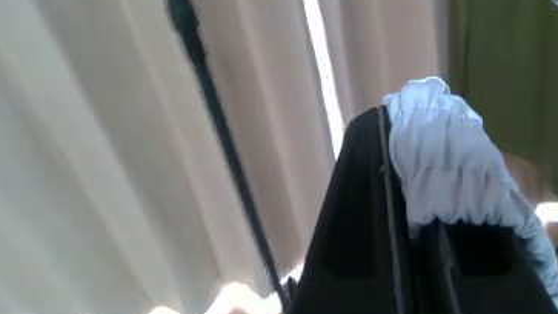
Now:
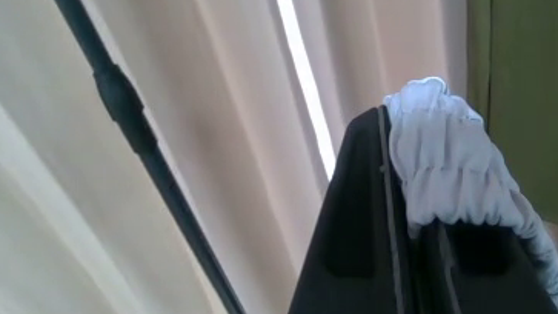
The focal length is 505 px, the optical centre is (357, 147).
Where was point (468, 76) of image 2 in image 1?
[449, 28]
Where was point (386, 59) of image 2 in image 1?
[380, 13]
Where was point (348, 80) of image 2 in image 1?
[348, 30]
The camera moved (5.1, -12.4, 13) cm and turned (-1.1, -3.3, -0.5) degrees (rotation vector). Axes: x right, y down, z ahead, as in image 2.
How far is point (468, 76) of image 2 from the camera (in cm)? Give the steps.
In image 1: (449, 28)
Lens distortion: small
Corrected for the turn = (449, 28) rotated by (1.1, 3.3, 0.5) degrees = (481, 17)
Shift in y = 17 - 76 = -59 px
Pixels from centre = 17 - 147 = -130 px
Depth = (focal length · move down - pixels from centre · move ahead) / shift = (505 · (-12.4) - (-130) · 13) / (-59) = (-6262 - (-1690)) / (-59) = -4572 / (-59) = 77.5 cm
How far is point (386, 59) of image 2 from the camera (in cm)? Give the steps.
In image 1: (380, 13)
Lens distortion: small
Corrected for the turn = (380, 13) rotated by (1.1, 3.3, 0.5) degrees = (411, 2)
Shift in y = 2 - 59 = -57 px
Pixels from centre = 2 - 147 = -145 px
Depth = (focal length · move down - pixels from centre · move ahead) / shift = (505 · (-12.4) - (-145) · 13) / (-57) = (-6262 - (-1885)) / (-57) = -4377 / (-57) = 76.8 cm
